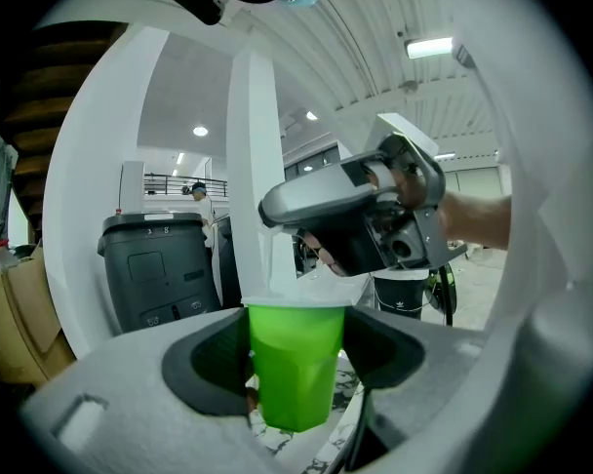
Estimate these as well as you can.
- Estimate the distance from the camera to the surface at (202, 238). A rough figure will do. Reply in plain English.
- The distance from the camera to the surface at (202, 238) is 75 centimetres.
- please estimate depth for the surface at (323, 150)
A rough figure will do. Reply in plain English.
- The depth of the surface at (323, 150) is 539 centimetres.
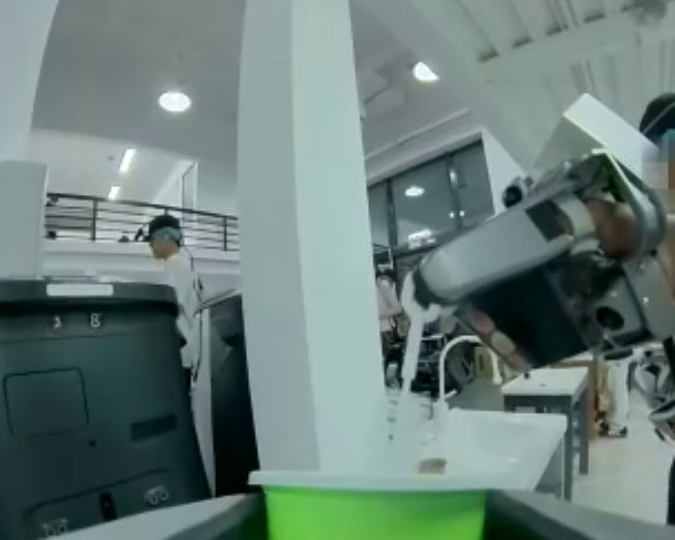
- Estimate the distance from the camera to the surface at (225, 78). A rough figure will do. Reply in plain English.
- The distance from the camera to the surface at (225, 78) is 460 centimetres.
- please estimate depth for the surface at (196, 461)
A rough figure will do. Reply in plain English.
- The depth of the surface at (196, 461) is 73 centimetres.
